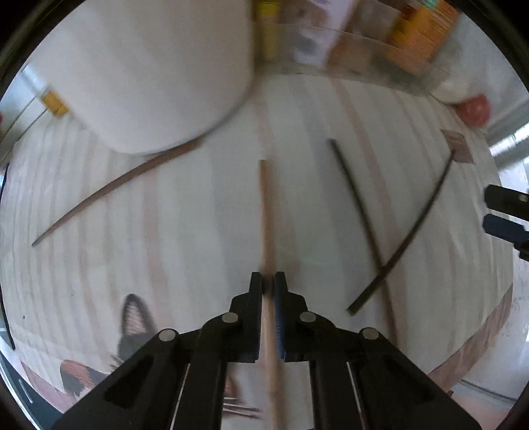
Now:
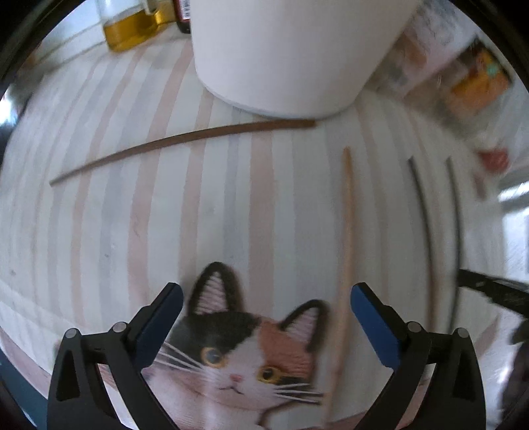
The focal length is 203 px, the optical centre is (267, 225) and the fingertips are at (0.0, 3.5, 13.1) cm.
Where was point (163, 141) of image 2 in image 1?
[89, 199]
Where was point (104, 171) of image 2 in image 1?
[60, 231]
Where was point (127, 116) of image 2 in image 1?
[67, 180]
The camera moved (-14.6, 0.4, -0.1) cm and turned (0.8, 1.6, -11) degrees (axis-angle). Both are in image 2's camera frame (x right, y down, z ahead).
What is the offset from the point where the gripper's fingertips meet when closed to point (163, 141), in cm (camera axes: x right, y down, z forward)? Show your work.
Match in image 1: (89, 199)
Lens distortion: too large to triangulate
Depth ≈ 12.4 cm
Right of the camera ≈ -7.5 cm
Down from the camera ≈ -6.1 cm
From the fingertips = (right, down, depth) - fingertips = (-7.5, -6.1, 12.4) - (0.0, 3.5, 13.1) = (-7.5, -9.6, -0.7) cm
Between the fingers? no
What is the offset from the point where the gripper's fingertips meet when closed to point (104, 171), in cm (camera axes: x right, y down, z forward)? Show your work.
Match in image 1: (60, 231)
Lens distortion: too large to triangulate
Depth ≈ 11.4 cm
Right of the camera ≈ -12.3 cm
Down from the camera ≈ -4.1 cm
From the fingertips = (right, down, depth) - fingertips = (-12.3, -4.1, 11.4) - (0.0, 3.5, 13.1) = (-12.3, -7.6, -1.7) cm
Between the fingers? no
